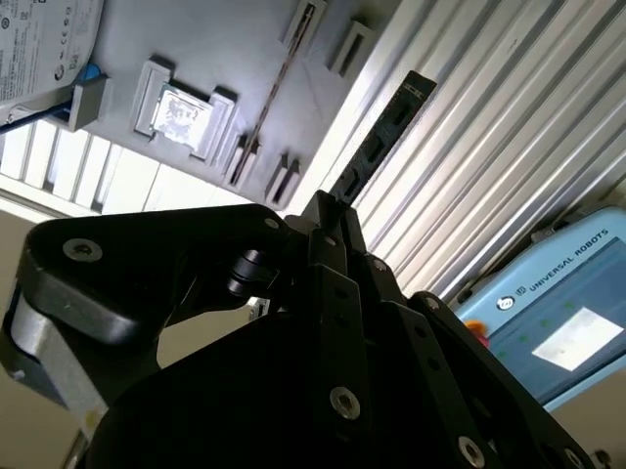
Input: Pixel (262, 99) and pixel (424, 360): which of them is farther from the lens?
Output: Pixel (262, 99).
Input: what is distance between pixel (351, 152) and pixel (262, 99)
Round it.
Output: 8 centimetres.
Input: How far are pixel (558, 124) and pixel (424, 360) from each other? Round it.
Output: 32 centimetres.
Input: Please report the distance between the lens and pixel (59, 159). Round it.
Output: 31 centimetres.
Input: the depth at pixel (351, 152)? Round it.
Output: 32 centimetres.
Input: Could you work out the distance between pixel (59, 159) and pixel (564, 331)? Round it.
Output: 50 centimetres.
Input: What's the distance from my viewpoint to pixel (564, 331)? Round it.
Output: 40 centimetres.
